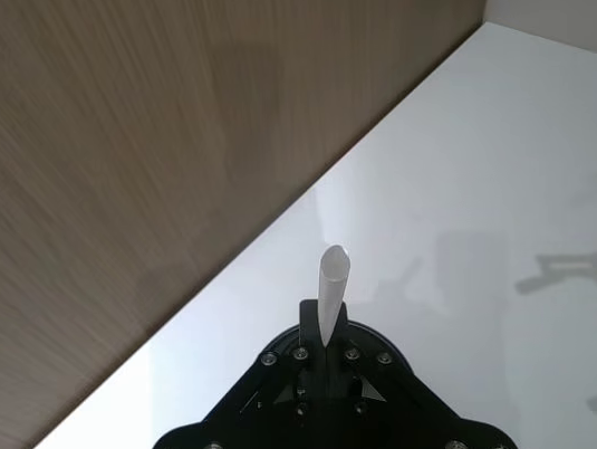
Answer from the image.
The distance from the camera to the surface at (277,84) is 336 mm.
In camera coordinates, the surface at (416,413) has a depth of 135 mm.
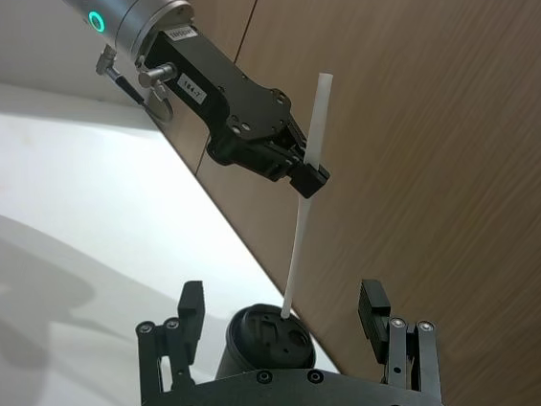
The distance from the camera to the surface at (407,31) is 430 mm.
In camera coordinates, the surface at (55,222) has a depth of 501 mm.
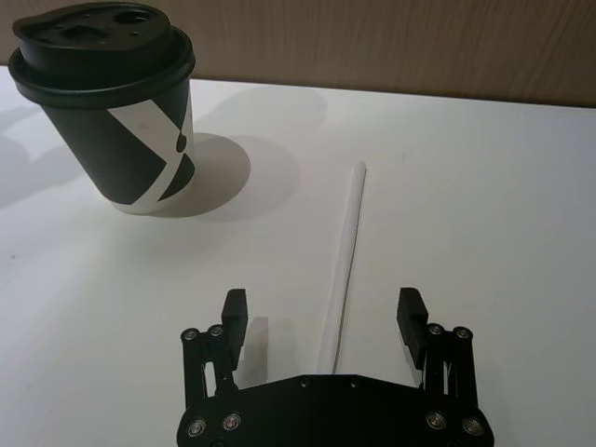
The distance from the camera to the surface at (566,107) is 365 mm.
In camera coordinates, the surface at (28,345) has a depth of 185 mm.
